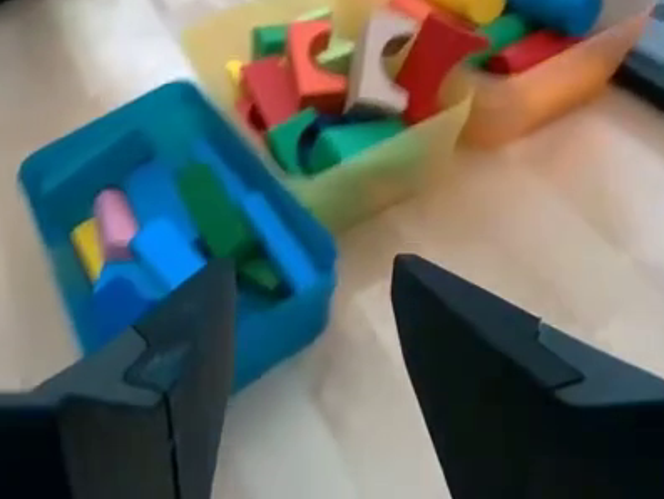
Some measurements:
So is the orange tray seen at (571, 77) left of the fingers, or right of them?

Right, judging by the image.

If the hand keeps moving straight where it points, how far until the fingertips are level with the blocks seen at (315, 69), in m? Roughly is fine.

Something like 0.29 metres.

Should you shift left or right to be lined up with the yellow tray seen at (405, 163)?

My answer: right.

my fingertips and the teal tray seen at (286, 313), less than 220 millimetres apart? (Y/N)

Y

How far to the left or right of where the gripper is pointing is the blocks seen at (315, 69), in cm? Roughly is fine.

Maybe 3 centimetres right.

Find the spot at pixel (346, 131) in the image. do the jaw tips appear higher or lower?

The jaw tips are lower in the image.

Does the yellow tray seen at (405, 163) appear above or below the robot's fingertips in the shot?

In the shot, the yellow tray seen at (405, 163) is above the robot's fingertips.

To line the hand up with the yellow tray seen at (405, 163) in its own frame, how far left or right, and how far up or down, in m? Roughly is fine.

The sideways and vertical offset from the gripper's axis to the yellow tray seen at (405, 163) is 0.07 metres right and 0.04 metres down.

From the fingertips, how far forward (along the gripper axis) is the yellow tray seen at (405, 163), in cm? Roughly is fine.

The yellow tray seen at (405, 163) is 21 centimetres ahead.

